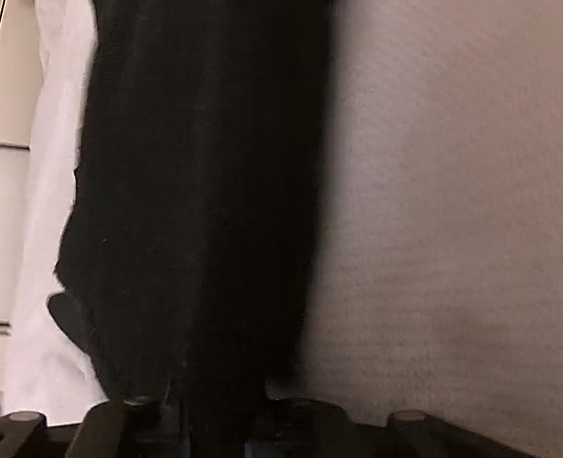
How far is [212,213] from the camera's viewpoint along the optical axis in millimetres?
139

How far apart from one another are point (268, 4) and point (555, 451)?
131 mm

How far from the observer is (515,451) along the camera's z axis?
7.9cm

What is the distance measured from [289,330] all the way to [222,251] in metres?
0.028

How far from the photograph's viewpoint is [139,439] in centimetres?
9.4

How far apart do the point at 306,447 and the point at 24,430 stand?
2.07 inches

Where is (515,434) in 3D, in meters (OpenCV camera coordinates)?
(0.045, 0.038, 0.087)

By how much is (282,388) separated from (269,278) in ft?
0.104

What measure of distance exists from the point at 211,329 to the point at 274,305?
0.70 inches

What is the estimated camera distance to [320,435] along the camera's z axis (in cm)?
8.8

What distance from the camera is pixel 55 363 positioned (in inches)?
17.94

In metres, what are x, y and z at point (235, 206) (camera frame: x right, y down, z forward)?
(-0.012, -0.006, 0.138)

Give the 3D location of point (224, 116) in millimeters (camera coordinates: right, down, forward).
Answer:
(-15, -31, 139)

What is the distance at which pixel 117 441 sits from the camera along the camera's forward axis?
81 mm

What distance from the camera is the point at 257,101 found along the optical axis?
0.139 m

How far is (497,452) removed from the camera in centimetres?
7.9

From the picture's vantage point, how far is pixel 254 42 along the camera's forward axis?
140mm
